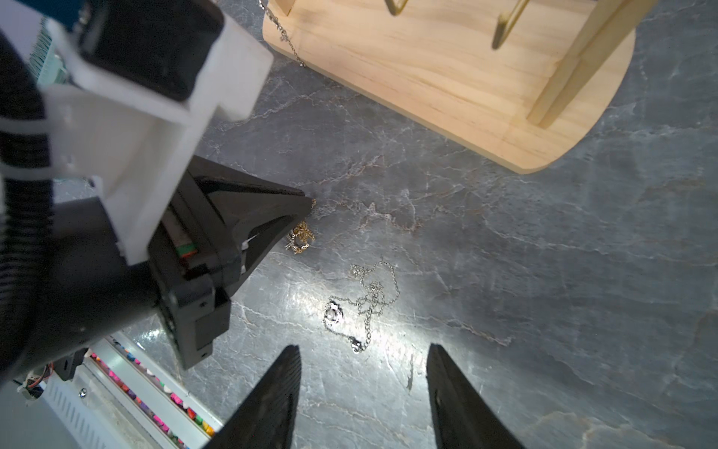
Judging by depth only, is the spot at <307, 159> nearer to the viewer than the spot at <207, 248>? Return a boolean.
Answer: False
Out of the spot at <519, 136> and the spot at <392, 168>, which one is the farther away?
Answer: spot at <392, 168>
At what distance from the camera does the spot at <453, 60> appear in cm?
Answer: 15.8
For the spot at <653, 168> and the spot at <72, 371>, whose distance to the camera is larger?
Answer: spot at <72, 371>
